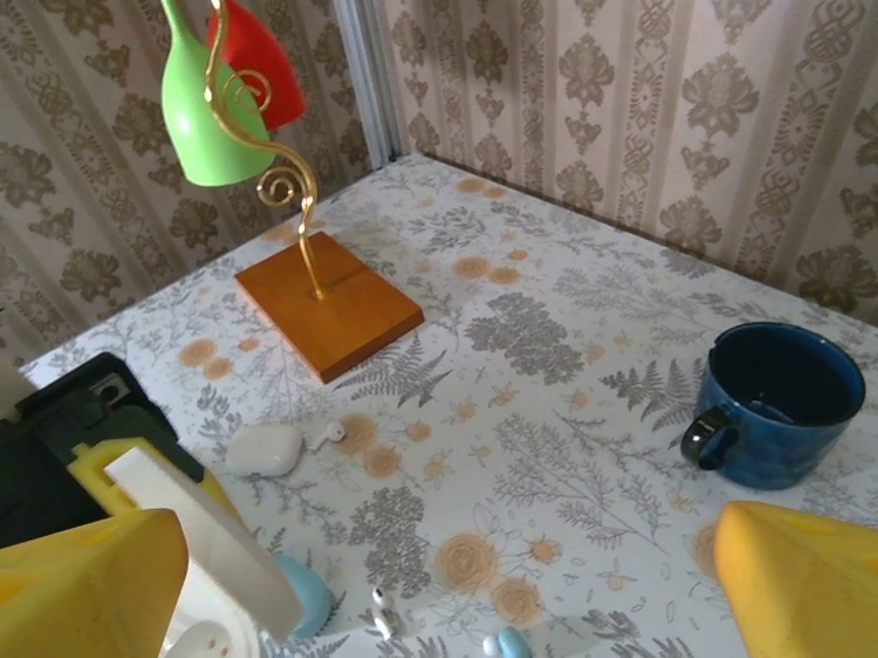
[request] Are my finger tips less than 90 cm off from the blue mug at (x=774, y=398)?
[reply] yes
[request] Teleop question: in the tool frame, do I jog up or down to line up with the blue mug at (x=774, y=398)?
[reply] down
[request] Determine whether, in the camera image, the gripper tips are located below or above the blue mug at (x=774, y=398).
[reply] below
